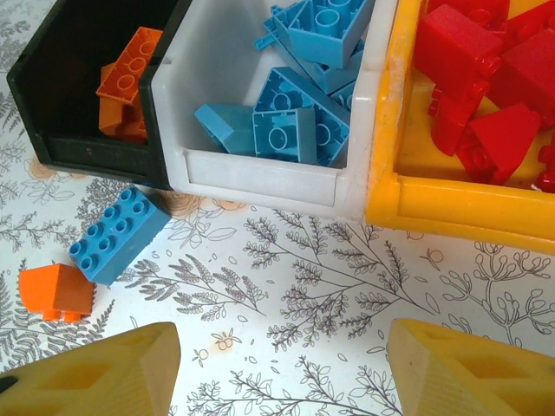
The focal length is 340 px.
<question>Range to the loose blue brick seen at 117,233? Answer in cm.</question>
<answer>22.5 cm</answer>
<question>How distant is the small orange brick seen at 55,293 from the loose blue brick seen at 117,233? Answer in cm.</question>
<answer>5.0 cm</answer>
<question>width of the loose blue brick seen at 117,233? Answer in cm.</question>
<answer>3.6 cm</answer>
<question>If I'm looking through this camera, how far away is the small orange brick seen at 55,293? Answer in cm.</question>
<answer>20.5 cm</answer>
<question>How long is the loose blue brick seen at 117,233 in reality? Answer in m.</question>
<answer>0.064 m</answer>
